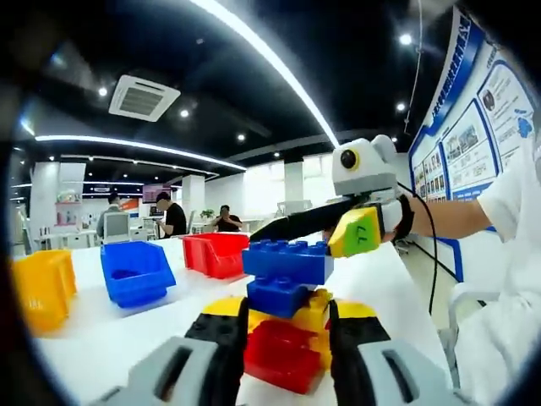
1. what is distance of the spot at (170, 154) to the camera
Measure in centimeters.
388.9cm
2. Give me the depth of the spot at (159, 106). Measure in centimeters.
163.8cm
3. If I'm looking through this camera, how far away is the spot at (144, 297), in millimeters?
176mm
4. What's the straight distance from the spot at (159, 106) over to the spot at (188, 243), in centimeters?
250.6cm
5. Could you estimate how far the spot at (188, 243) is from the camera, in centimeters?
36.2cm
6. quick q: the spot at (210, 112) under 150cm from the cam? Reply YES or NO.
NO
